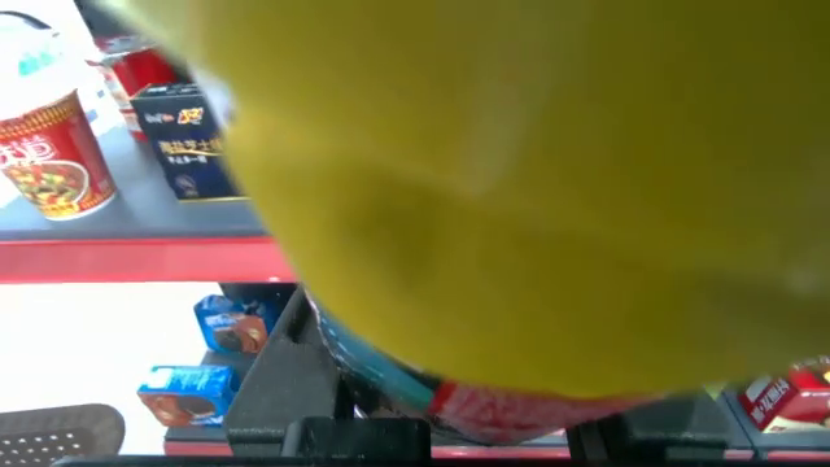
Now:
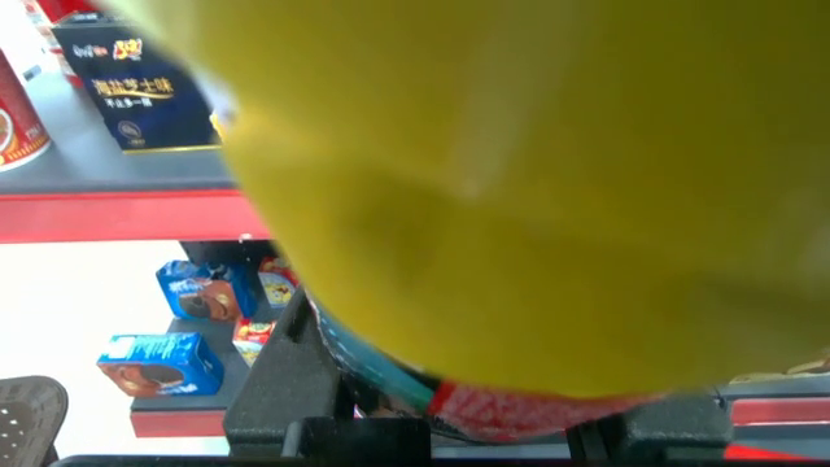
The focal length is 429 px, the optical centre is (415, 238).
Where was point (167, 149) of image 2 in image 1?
[217, 199]
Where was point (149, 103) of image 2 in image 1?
[204, 160]
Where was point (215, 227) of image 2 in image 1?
[257, 271]
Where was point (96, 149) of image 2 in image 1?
[156, 200]
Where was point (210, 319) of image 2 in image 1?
[242, 353]
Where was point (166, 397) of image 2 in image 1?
[198, 428]
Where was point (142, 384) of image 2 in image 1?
[176, 414]
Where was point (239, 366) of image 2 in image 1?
hidden
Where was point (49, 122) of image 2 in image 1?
[117, 175]
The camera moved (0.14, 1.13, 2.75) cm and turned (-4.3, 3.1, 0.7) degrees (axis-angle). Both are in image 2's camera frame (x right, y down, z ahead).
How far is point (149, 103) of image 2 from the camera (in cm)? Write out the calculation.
Same point in image 1: (204, 160)
Lens distortion: small
With the camera's turn undone = (204, 160) rotated by (4.3, -3.1, -0.7) degrees = (169, 126)
Parallax in y = 126 − 103 = 23 px
Pixels from centre = 126 − 238 = -112 px
Depth = (focal length × move down − pixels from centre × move ahead) ÷ parallax = (429 × 1.13 − (-112) × 2.75) ÷ 23 = (484.77 − (-308)) ÷ 23 = 792.77 ÷ 23 = 34.5 cm
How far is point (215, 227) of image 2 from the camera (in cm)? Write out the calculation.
Same point in image 1: (257, 271)
Lens distortion: small
With the camera's turn undone = (257, 271) rotated by (4.3, -3.1, -0.7) degrees = (231, 241)
Parallax in x = 231 − 215 = 16 px
Pixels from centre = 231 − 415 = -184 px
Depth = (focal length × move right − pixels from centre × move ahead) ÷ parallax = (429 × 0.14 − (-184) × 2.75) ÷ 16 = (60.06 − (-506)) ÷ 16 = 566.06 ÷ 16 = 35.4 cm
